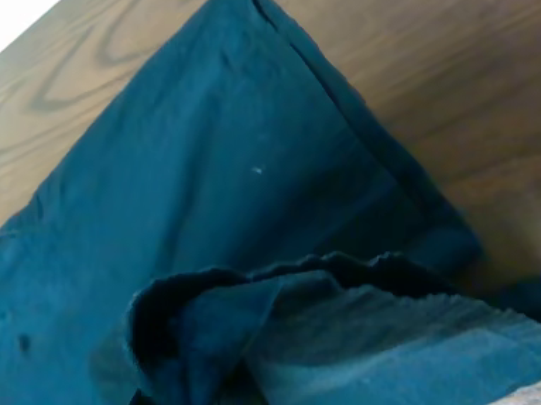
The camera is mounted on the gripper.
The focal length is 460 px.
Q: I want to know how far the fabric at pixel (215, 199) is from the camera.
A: 10.5 inches
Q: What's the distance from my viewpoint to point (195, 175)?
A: 10.8 inches
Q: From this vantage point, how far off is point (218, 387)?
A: 3.0 inches
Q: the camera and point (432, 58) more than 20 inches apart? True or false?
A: false
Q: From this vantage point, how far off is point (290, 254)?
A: 9.7 inches
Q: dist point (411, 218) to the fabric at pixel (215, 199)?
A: 4.1 inches
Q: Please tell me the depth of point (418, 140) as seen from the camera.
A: 10.8 inches
